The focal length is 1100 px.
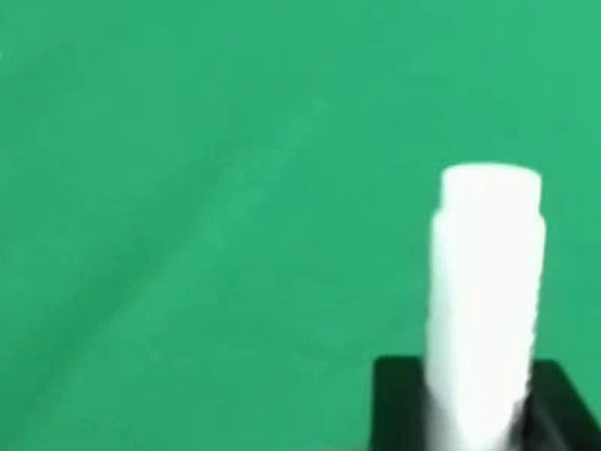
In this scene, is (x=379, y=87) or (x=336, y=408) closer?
(x=336, y=408)

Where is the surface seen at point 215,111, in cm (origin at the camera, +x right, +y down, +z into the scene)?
(-3.0, -4.0, 39.2)

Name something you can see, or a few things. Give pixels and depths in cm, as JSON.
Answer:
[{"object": "marker", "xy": [486, 330], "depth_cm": 15.3}]

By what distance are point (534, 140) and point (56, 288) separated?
0.205 metres

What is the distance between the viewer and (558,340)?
1.338 feet

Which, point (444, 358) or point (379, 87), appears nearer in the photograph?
point (444, 358)

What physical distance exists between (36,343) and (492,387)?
0.685ft

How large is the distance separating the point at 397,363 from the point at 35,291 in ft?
0.660

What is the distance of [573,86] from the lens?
465 mm

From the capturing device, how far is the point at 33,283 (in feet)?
1.118

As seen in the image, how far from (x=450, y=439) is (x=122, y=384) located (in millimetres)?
196

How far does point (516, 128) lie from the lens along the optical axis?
0.443 m

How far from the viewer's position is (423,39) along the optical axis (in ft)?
1.455

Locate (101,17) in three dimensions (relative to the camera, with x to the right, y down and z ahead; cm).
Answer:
(-7.0, -7.3, 39.1)

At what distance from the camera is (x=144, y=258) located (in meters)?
0.359

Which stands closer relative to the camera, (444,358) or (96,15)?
(444,358)

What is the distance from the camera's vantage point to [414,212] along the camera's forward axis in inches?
16.03

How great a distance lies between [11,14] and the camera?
0.378 m
